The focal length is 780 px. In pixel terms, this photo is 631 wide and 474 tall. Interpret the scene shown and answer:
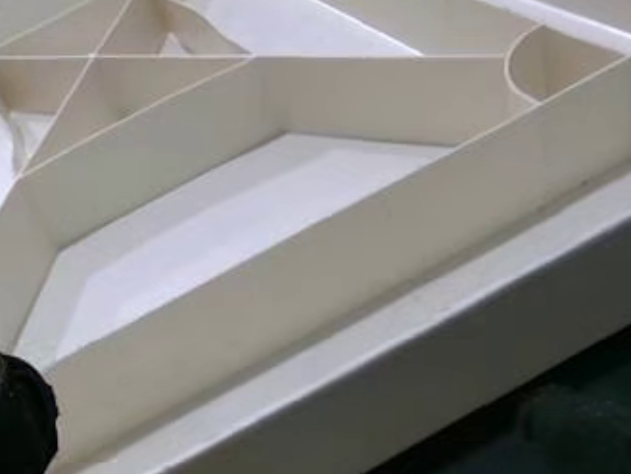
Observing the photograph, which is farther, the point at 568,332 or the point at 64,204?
the point at 64,204

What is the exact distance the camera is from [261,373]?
18.1cm

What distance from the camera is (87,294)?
0.234 meters

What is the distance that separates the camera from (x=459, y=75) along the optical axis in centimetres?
23.1

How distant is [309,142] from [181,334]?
10.9 cm

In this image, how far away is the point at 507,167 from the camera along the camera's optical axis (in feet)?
0.626

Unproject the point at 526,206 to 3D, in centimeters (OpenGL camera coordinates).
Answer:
(5.0, 0.7, -19.5)

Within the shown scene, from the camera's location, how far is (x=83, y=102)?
0.925 ft

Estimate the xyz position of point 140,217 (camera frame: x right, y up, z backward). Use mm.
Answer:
(-59, 6, -262)

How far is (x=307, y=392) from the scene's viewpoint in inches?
5.34

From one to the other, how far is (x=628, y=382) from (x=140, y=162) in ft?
0.543

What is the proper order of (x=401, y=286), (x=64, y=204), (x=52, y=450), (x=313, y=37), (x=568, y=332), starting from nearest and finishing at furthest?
(x=52, y=450) → (x=568, y=332) → (x=401, y=286) → (x=64, y=204) → (x=313, y=37)

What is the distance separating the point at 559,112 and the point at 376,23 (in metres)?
0.137

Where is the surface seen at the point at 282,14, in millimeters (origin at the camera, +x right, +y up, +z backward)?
(-15, 96, -352)

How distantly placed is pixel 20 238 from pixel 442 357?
0.472 ft

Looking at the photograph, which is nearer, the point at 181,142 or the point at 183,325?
the point at 183,325

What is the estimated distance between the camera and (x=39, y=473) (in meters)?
0.092

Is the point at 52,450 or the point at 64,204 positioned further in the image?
the point at 64,204

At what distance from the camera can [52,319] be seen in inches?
8.74

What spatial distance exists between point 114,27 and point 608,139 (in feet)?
0.691

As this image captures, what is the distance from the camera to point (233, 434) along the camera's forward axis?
0.133 meters

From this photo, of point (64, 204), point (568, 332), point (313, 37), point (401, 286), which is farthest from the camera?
point (313, 37)

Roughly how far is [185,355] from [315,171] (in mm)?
94
